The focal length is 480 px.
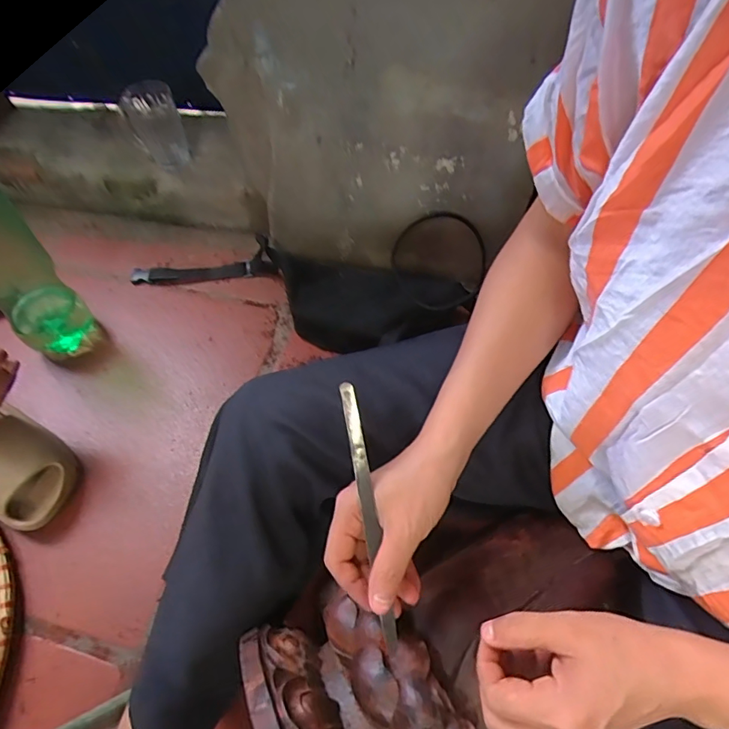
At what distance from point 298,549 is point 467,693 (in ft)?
0.56

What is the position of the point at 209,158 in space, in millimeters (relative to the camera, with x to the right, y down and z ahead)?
(-260, -345, 806)

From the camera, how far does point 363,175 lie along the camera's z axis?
694mm

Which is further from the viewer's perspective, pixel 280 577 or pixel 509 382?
pixel 280 577

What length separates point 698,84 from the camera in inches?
7.19

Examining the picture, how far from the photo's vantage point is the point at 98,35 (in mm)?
692

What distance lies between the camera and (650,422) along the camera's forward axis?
0.26 metres

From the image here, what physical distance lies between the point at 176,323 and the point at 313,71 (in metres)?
0.42

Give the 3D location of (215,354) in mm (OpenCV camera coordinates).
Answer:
(-226, -15, 732)

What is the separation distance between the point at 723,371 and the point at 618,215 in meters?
0.09

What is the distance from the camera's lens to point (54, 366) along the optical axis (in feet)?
2.33

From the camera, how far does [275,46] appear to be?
1.925 ft

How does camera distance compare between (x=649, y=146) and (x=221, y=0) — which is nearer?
(x=649, y=146)

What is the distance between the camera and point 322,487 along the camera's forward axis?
39.3 centimetres

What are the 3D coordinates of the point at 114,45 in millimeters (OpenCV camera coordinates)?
(-368, -469, 708)

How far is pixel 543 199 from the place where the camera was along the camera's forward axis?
31.6cm

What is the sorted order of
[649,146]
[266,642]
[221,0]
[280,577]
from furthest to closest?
[221,0] > [280,577] > [266,642] > [649,146]

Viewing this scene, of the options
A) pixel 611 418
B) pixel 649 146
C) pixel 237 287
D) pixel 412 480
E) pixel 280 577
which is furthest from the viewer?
pixel 237 287

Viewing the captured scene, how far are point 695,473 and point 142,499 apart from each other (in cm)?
60.1

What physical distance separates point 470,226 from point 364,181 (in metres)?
0.17

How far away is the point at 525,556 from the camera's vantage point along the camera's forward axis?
1.333 ft

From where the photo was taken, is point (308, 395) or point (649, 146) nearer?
point (649, 146)

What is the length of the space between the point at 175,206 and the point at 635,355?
0.79 meters
